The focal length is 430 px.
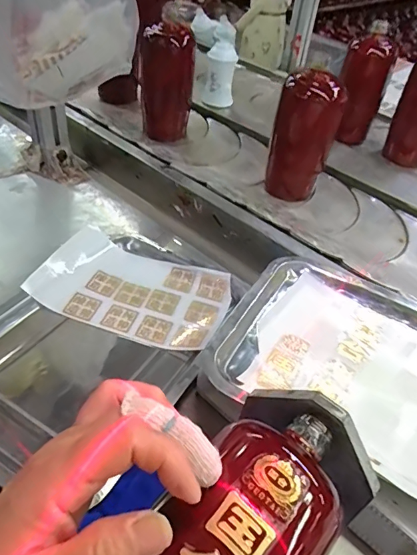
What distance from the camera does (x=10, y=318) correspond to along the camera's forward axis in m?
0.42

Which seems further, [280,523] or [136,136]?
[136,136]

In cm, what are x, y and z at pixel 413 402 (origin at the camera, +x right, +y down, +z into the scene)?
(17.4, 10.7, 36.3)

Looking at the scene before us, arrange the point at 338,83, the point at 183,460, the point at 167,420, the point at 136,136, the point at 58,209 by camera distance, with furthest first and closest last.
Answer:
the point at 136,136, the point at 58,209, the point at 338,83, the point at 167,420, the point at 183,460

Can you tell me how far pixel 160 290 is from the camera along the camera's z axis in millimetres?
497

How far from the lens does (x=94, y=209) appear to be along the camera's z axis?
0.60 meters

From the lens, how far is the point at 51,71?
47.1 centimetres

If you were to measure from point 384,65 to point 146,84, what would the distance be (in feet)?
1.29

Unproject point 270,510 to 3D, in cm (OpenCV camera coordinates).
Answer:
(2.9, 10.9, 20.0)

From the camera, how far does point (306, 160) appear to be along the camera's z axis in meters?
0.59

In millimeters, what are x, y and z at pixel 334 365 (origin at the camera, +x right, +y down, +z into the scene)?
(114, 80, 388)

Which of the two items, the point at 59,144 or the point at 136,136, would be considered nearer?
the point at 59,144

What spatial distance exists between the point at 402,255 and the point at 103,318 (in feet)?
1.26

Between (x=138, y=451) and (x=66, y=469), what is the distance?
0.03 meters

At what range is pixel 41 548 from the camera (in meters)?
0.17

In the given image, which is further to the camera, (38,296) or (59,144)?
(59,144)

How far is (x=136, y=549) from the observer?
17.4 cm

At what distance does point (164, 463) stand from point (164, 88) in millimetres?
604

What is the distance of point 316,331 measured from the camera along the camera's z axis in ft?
1.36

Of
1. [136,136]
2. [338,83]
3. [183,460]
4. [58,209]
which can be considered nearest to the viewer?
[183,460]

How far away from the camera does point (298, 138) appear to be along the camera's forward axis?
57.5 centimetres

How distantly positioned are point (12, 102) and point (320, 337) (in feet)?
1.41

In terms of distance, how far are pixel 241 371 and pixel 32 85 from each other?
1.265 ft
